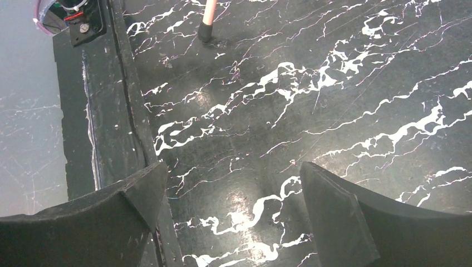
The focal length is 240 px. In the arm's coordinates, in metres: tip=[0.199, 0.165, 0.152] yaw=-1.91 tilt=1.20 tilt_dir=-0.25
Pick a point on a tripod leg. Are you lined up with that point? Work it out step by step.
Tripod leg: pixel (205, 28)
Where the gripper would land if lowered vertically: (263, 189)
Gap right in the image ≈ -0.067 m
Gap up in the image ≈ 0.222 m
Image right, in the arm's axes = (cos(yaw), sin(yaw)) = (cos(-1.91), sin(-1.91)) = (-0.333, -0.943)
Image up, in the arm's axes = (-sin(yaw), cos(yaw)) = (0.943, -0.333)
Move = gap right × image right + gap up × image up = -0.067 × (-0.333, -0.943) + 0.222 × (0.943, -0.333) = (0.232, -0.011) m
Target = tip + move = (0.199, 0.165) + (0.232, -0.011) = (0.431, 0.154) m
Length of the move = √(0.232² + (-0.011)²) = 0.232 m
Lined up (within 0.02 m)? 0.232 ≥ 0.02, so no
